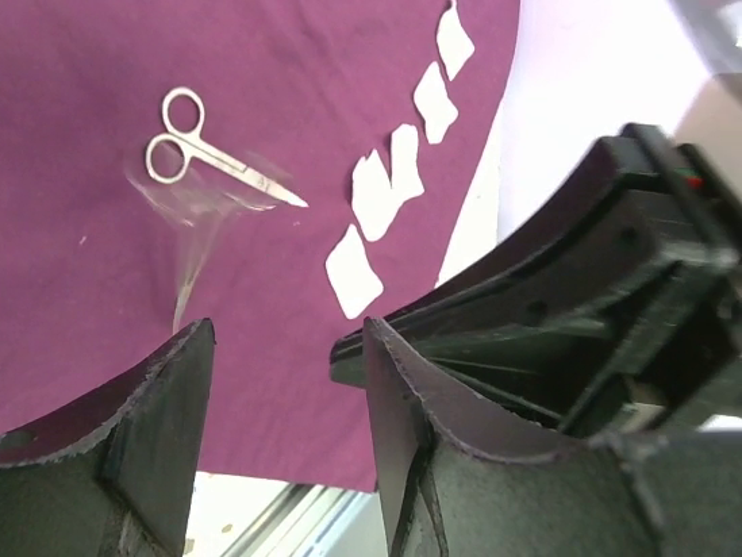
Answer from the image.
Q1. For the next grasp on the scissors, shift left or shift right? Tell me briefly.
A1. That's left.

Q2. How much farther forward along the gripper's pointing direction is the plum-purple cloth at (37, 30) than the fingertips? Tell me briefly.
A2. 136 millimetres along the approach axis.

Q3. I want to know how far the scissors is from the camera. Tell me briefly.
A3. About 297 millimetres.

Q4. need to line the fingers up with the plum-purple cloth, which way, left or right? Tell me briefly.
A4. Left, no doubt.

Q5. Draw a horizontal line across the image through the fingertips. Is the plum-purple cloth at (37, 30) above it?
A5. Yes.

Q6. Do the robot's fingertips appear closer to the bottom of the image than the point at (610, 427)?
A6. No.

